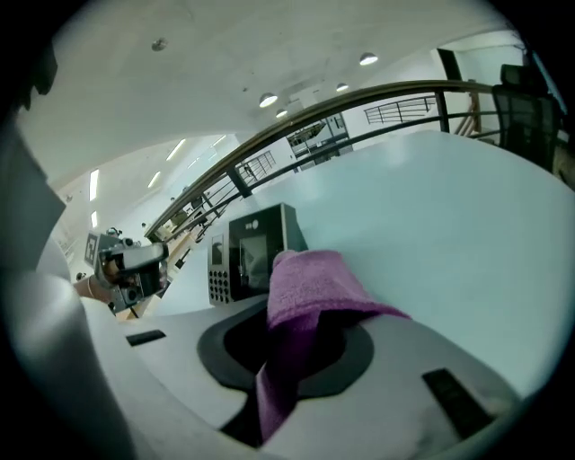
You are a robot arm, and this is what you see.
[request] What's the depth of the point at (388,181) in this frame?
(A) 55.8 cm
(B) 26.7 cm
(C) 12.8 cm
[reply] (B)
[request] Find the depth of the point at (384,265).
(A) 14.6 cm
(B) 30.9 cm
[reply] (A)
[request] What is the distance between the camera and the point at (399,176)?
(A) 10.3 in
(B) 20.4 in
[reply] (A)
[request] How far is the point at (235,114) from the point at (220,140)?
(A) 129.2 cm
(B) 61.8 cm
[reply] (A)
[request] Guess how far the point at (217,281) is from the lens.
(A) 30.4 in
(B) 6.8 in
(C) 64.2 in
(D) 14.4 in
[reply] (B)
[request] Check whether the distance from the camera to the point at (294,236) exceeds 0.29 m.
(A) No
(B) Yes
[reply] (A)
